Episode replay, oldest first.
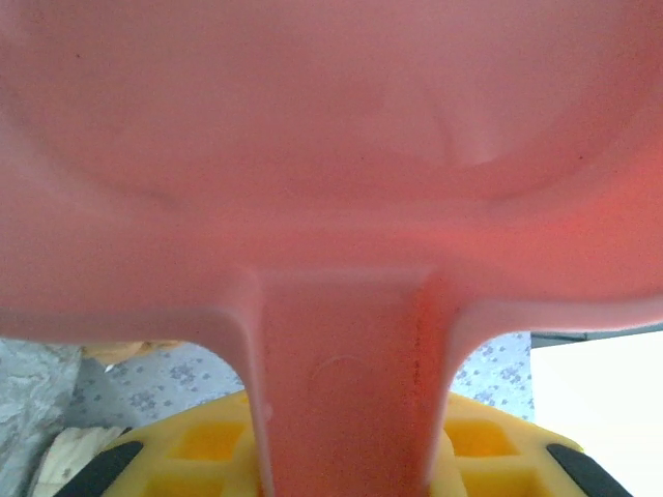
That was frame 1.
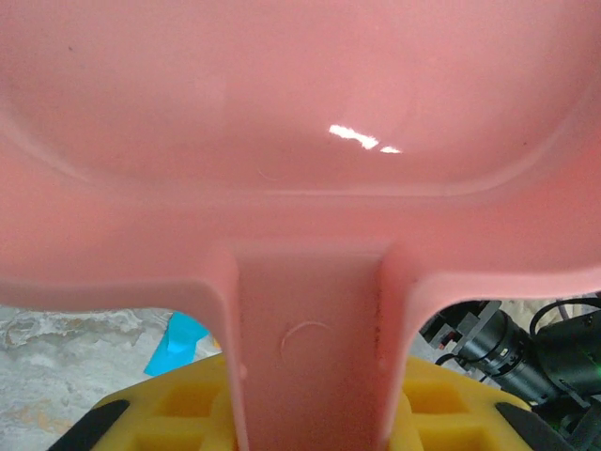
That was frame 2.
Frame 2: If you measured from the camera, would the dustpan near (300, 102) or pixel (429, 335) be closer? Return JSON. {"answer": "dustpan near (300, 102)"}
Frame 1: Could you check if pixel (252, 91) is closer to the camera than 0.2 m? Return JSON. {"answer": true}
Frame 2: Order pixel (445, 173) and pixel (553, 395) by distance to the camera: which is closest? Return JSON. {"answer": "pixel (445, 173)"}
